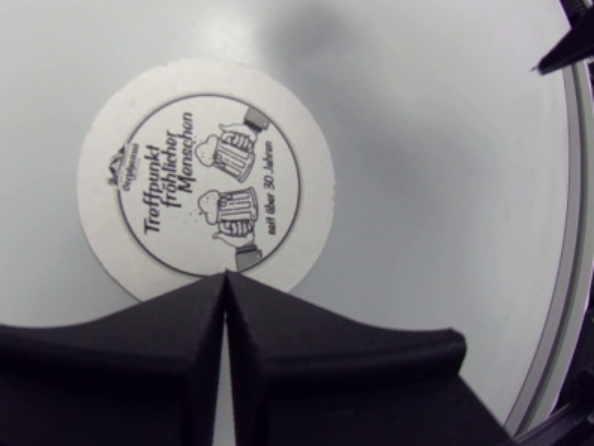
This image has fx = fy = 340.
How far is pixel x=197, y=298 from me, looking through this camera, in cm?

9.1

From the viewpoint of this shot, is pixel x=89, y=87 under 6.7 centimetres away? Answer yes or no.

no

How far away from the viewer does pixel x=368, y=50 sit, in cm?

15.9

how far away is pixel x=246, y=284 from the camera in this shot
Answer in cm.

10.9

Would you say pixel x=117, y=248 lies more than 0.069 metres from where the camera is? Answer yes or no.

yes

